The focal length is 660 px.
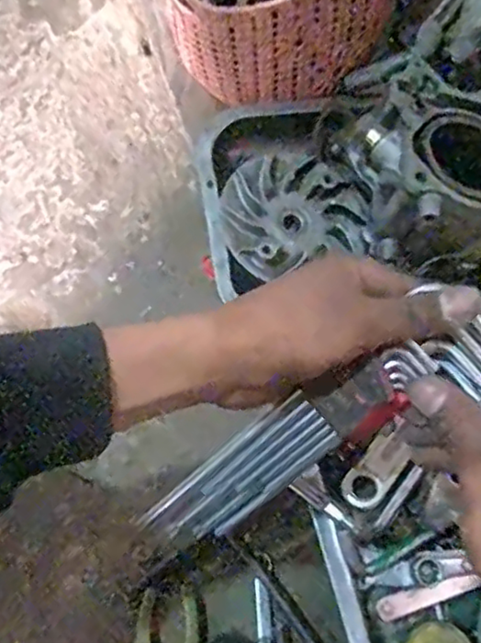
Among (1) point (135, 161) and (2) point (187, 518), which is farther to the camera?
(1) point (135, 161)

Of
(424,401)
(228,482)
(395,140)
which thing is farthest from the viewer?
(395,140)

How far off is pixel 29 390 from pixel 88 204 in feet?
1.299

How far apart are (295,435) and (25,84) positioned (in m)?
0.534

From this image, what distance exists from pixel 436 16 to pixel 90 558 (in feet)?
1.669

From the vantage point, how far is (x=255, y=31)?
457mm

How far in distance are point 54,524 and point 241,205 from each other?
310 millimetres

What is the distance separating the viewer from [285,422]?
34.7cm

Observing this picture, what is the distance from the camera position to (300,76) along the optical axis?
50.5 cm

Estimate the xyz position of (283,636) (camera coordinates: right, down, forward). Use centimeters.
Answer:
(3.3, 25.0, 52.2)

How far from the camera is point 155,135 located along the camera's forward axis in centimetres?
68.9

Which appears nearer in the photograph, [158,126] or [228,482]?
[228,482]

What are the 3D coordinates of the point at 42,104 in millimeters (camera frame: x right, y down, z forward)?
(-210, -230, 689)

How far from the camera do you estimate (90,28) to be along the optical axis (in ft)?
2.368

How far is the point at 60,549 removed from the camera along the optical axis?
54.2 cm

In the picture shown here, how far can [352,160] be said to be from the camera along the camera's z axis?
1.689 feet

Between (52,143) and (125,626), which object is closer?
(125,626)

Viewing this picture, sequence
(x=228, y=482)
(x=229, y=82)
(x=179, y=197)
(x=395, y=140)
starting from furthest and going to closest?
(x=179, y=197), (x=229, y=82), (x=395, y=140), (x=228, y=482)

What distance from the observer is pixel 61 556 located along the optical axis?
0.541 metres

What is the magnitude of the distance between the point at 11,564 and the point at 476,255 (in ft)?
1.448

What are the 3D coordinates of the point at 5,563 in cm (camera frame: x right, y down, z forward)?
(-19.8, 20.3, 53.4)

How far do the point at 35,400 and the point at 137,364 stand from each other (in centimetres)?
5.6

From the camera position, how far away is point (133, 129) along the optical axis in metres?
0.690
